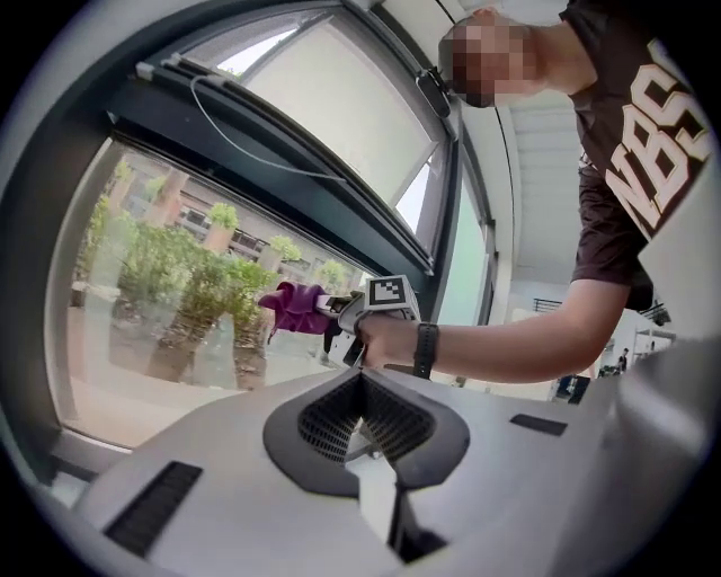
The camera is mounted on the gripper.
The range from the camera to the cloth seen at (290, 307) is 0.298 m.
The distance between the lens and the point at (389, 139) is 0.603 m.
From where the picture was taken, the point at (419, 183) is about 0.727 m away.
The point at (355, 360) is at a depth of 0.240 m.
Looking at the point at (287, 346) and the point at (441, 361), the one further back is the point at (287, 346).
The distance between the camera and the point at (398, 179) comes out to 0.722 m.
